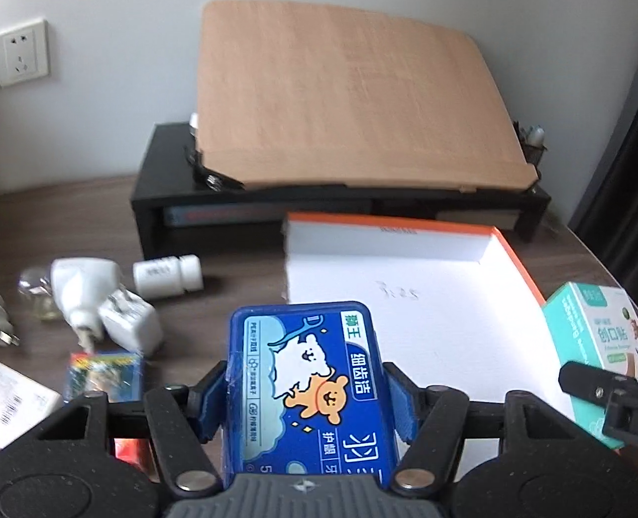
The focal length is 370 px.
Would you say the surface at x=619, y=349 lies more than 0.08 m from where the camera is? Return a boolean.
True
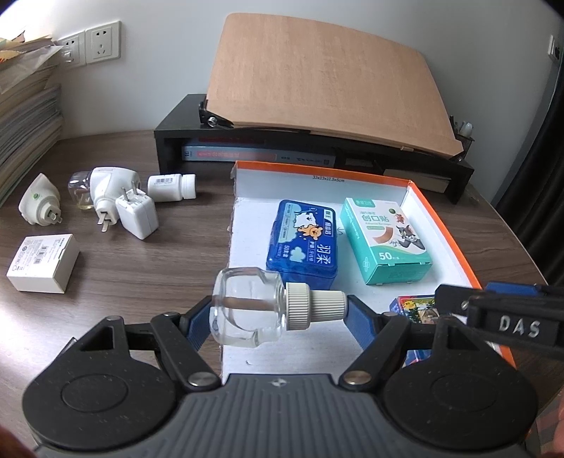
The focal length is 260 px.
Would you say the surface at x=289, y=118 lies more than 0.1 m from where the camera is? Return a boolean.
True
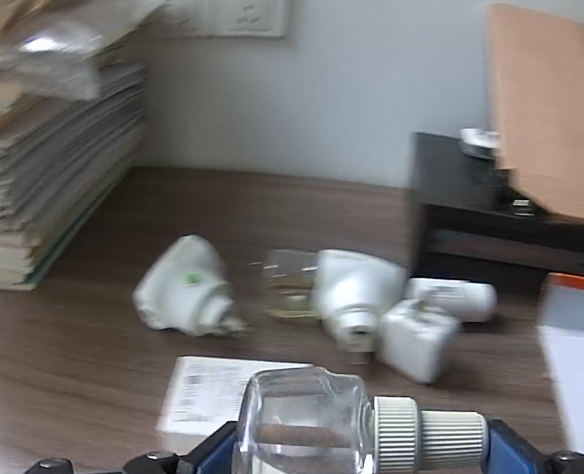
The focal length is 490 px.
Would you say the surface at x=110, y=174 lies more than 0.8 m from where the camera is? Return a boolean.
False
